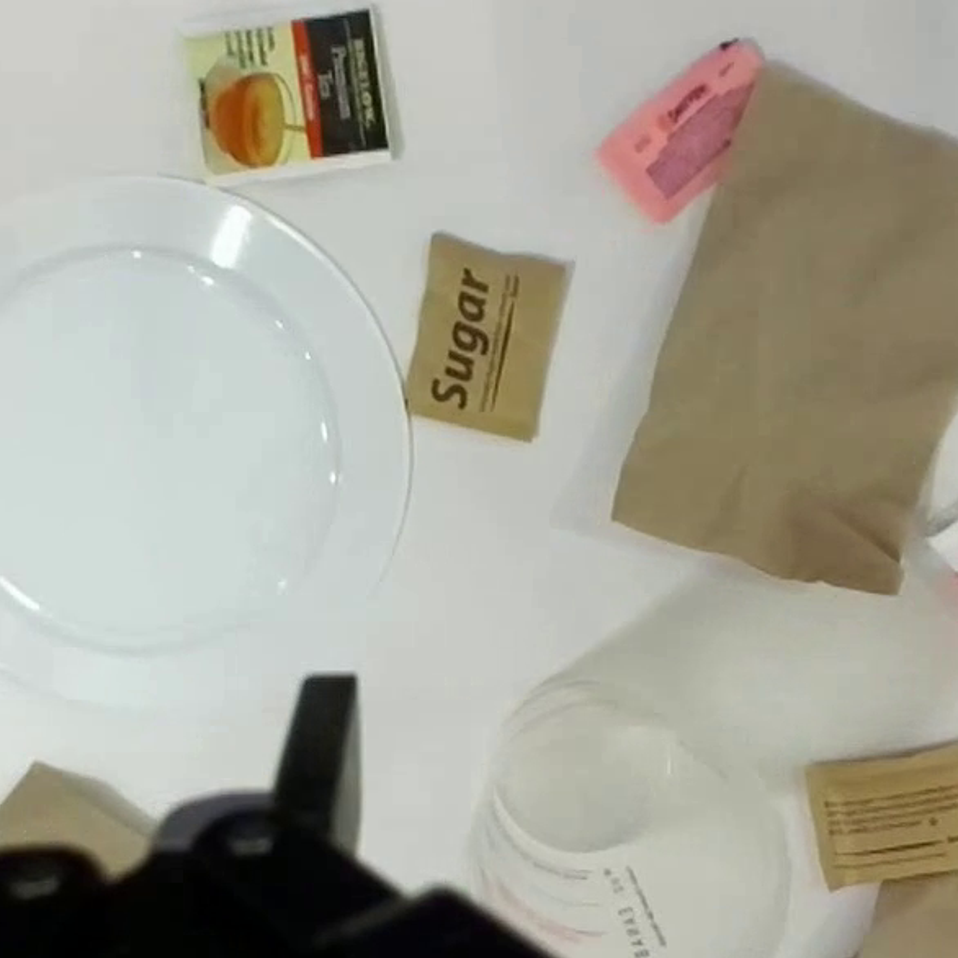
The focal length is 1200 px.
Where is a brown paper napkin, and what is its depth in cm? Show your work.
Pixel: (870, 211)
Opposite edges: (746, 561), (901, 123)
Size in pixels = sqrt((901 - 746)^2 + (561 - 123)^2) = 465 px
True size: about 16.0 cm
Distance = focal length * true size / size in pixels = 1200 * 16.0 / 465 = 41.3 cm
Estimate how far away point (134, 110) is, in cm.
40.5
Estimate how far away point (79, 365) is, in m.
0.416
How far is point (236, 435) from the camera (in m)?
0.421
